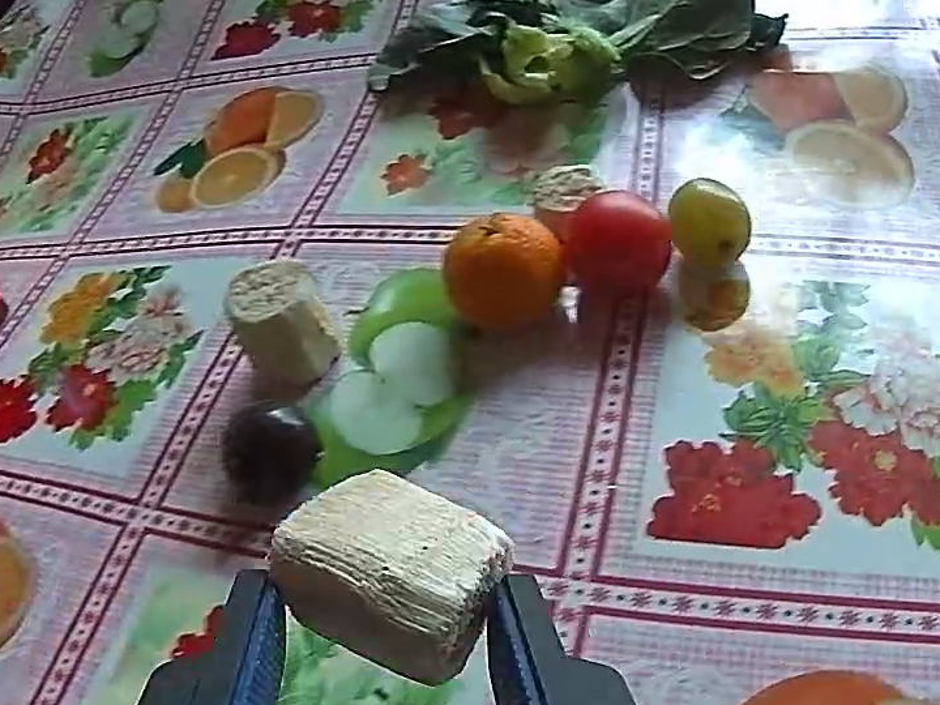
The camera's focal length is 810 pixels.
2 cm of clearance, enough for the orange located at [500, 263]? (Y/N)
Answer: N
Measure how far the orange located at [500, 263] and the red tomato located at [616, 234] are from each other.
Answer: It comes to 3.4 cm.
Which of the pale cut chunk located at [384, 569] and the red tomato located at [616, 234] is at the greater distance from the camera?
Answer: The red tomato lies farther out.
